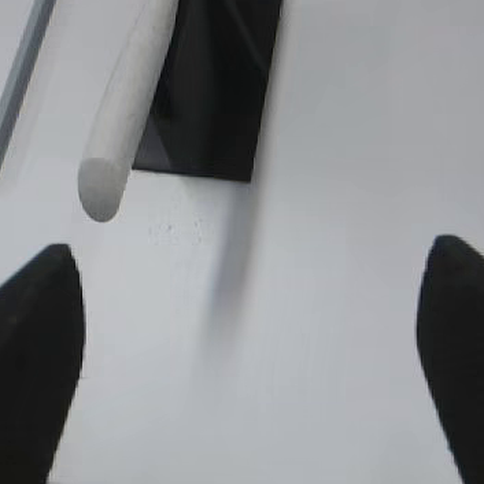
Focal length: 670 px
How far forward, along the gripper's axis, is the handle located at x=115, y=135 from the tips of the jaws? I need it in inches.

around 5.9 inches

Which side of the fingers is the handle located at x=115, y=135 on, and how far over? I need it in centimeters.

5.3 centimeters to the left

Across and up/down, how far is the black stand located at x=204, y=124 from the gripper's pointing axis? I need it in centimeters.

2.4 centimeters to the left / 7.6 centimeters down

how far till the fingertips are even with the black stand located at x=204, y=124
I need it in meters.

around 0.273 meters

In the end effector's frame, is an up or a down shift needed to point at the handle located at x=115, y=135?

down

